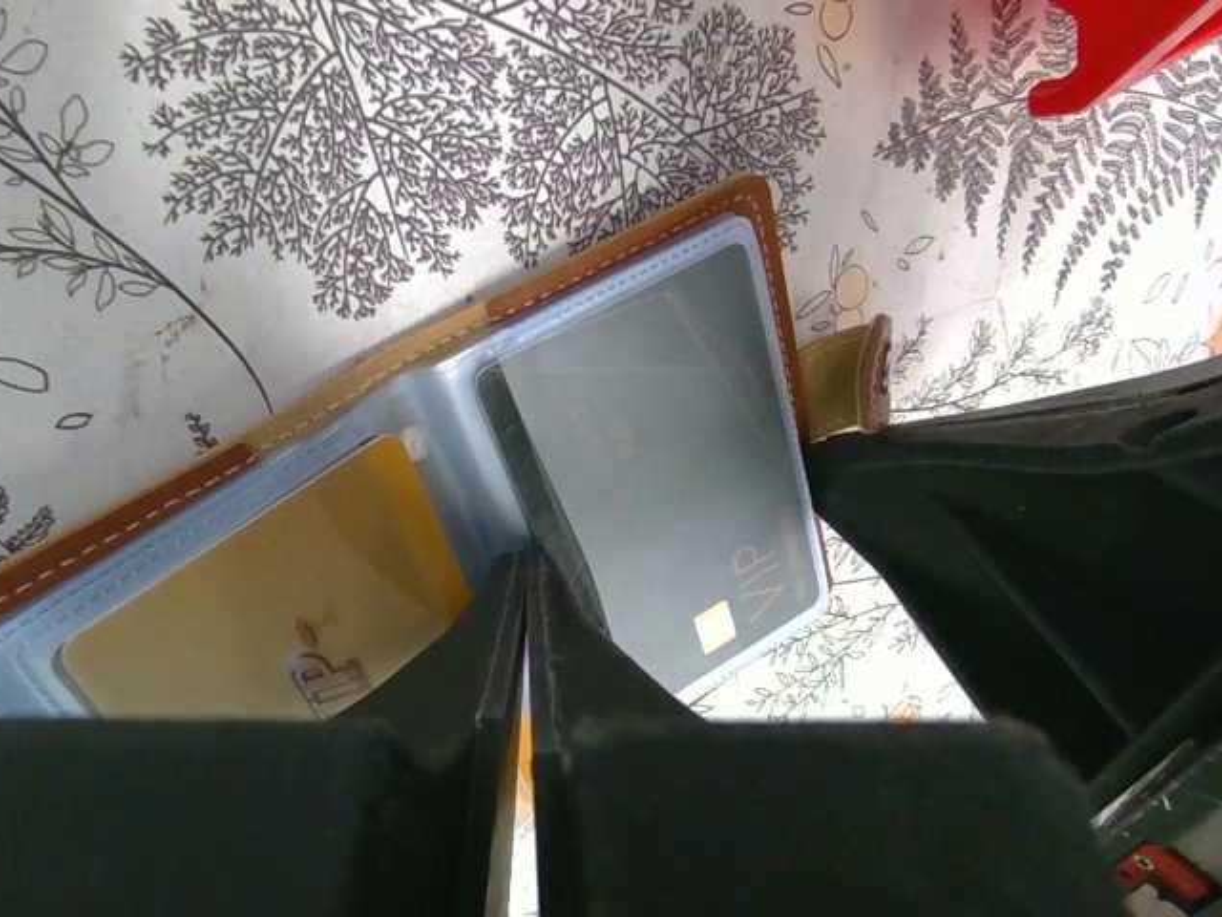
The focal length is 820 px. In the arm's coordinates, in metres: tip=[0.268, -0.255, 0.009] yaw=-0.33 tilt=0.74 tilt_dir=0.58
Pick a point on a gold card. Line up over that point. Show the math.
Gold card: at (243, 593)
Where the gripper would land: (515, 560)
Gap right in the picture ≈ -0.050 m
Gap up in the picture ≈ 0.009 m, ignoring height (the point only appears below the landing spot because of the viewpoint)
Picture right, in the arm's axes = (cos(yaw), sin(yaw)) = (cos(-0.33), sin(-0.33)) = (0.946, -0.324)
Picture up, in the arm's axes = (-sin(yaw), cos(yaw)) = (0.324, 0.946)
Move = gap right · picture right + gap up · picture up = -0.050 · (0.946, -0.324) + 0.009 · (0.324, 0.946) = (-0.044, 0.025) m
New position = tip + move = (0.268, -0.255) + (-0.044, 0.025) = (0.224, -0.230) m
Length of the move = √((-0.044)² + 0.025²) = 0.051 m
Lined up before moving (within 0.02 m)? 0.051 ≥ 0.02, so no
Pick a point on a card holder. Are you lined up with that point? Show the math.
Card holder: at (625, 249)
Where the gripper would land: (515, 560)
Gap right in the picture ≈ 0.019 m
Gap up in the picture ≈ 0.056 m
Picture right, in the arm's axes = (cos(yaw), sin(yaw)) = (cos(-0.33), sin(-0.33)) = (0.946, -0.324)
Picture up, in the arm's axes = (-sin(yaw), cos(yaw)) = (0.324, 0.946)
Move = gap right · picture right + gap up · picture up = 0.019 · (0.946, -0.324) + 0.056 · (0.324, 0.946) = (0.036, 0.047) m
New position = tip + move = (0.268, -0.255) + (0.036, 0.047) = (0.304, -0.208) m
Length of the move = √(0.036² + 0.047²) = 0.059 m
Lined up (within 0.02 m)? 0.059 ≥ 0.02, so no
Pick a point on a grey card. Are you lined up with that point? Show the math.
Grey card: at (663, 440)
Where the gripper would land: (515, 560)
Gap right in the picture ≈ 0.025 m
Gap up in the picture ≈ 0.022 m
Picture right, in the arm's axes = (cos(yaw), sin(yaw)) = (cos(-0.33), sin(-0.33)) = (0.946, -0.324)
Picture up, in the arm's axes = (-sin(yaw), cos(yaw)) = (0.324, 0.946)
Move = gap right · picture right + gap up · picture up = 0.025 · (0.946, -0.324) + 0.022 · (0.324, 0.946) = (0.031, 0.013) m
New position = tip + move = (0.268, -0.255) + (0.031, 0.013) = (0.299, -0.242) m
Length of the move = √(0.031² + 0.013²) = 0.034 m
Lined up (within 0.02 m)? 0.034 ≥ 0.02, so no
